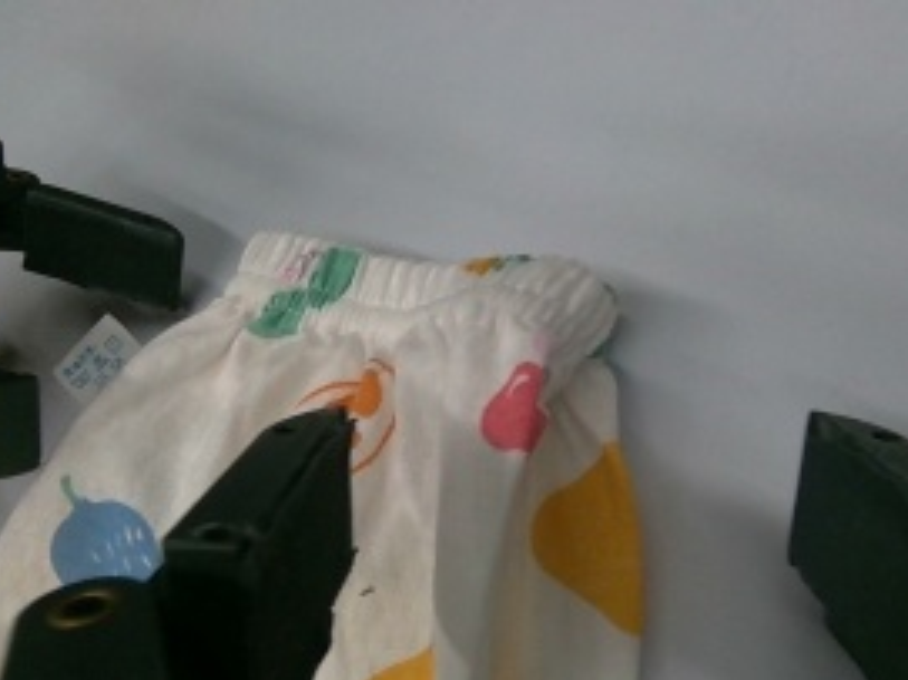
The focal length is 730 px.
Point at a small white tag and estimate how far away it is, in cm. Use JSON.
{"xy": [105, 346], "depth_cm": 19.0}
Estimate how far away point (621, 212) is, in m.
0.16
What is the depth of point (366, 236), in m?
0.19
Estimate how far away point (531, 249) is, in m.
0.17
